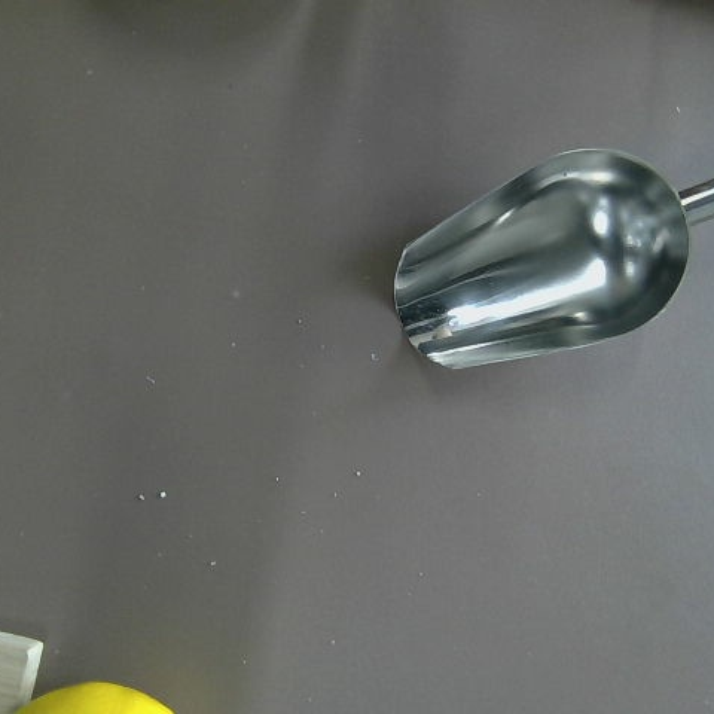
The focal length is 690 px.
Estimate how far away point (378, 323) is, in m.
0.372
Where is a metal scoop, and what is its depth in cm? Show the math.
Location: (546, 261)
Opposite edges: (581, 150), (664, 305)
Span in the image = sqrt((664 - 581)^2 + (305 - 150)^2) = 176 px
Physical span: about 8.8 cm
Depth = focal length * physical span / span in the image = 690 * 8.8 / 176 = 34.5 cm
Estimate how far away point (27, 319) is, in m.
0.364
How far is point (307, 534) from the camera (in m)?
0.359
